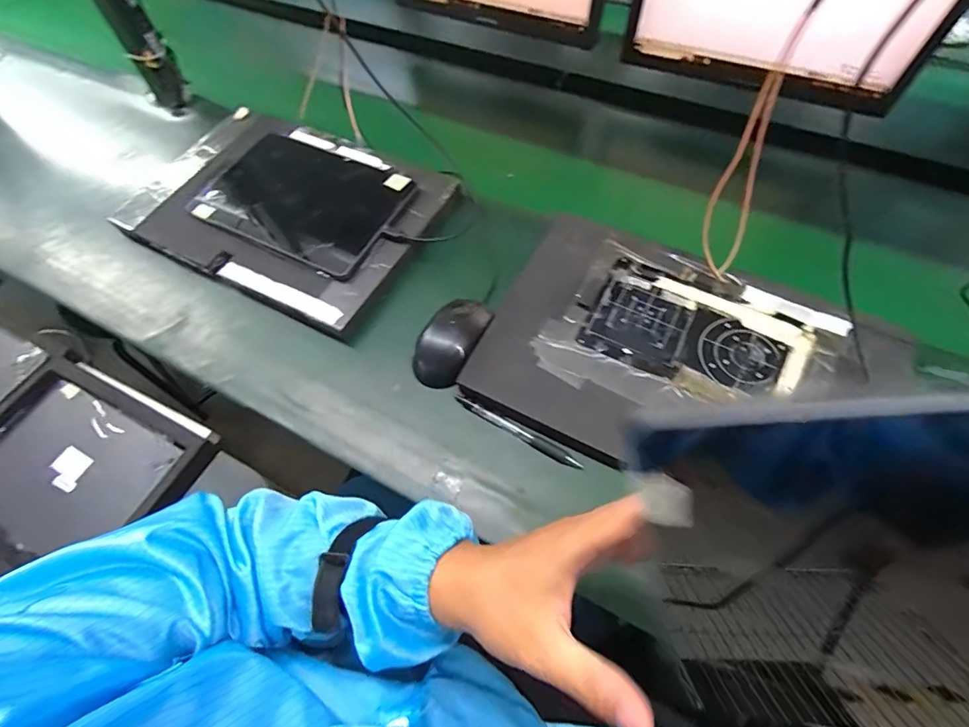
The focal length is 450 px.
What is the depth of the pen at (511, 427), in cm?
44.6
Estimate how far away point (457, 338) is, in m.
0.469
